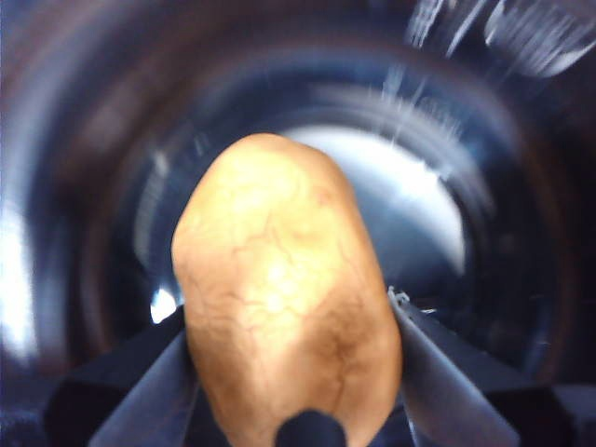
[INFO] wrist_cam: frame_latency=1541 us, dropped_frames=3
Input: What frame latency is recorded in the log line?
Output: The recorded frame latency is 1541 us.
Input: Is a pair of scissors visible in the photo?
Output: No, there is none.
Input: does the camera sit more than 4 centimeters from the spot at 236,184
Output: yes
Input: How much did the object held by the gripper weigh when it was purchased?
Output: The photo does not show how much the object weighed at purchase.
Input: i need the depth for the spot at 116,398
Roughly is fine.
Output: 8 centimeters
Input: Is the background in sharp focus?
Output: No, the background is blurred.
Input: How far from the camera would you say the orange-brown oval potato @ 284,298 is? Roughly is fine.
Output: 9 centimeters
